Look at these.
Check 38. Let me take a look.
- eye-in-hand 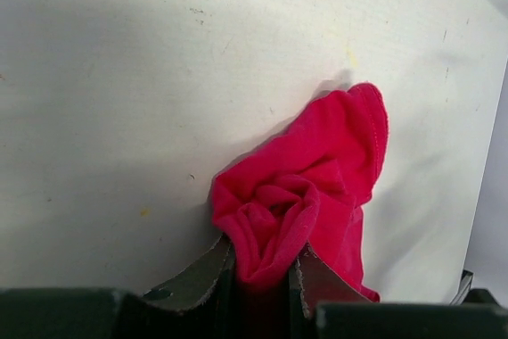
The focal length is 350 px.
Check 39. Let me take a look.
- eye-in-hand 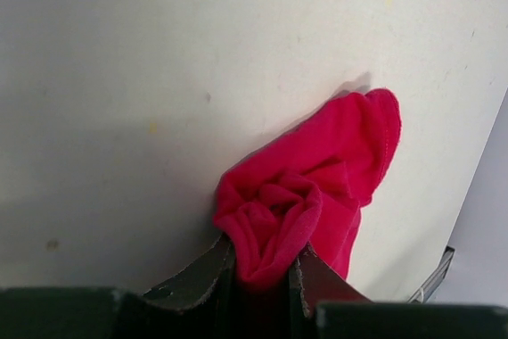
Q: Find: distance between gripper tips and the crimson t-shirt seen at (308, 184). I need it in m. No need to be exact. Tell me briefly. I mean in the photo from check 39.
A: 0.03 m.
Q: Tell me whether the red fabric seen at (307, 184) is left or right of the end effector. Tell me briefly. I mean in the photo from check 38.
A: Confirmed: right.
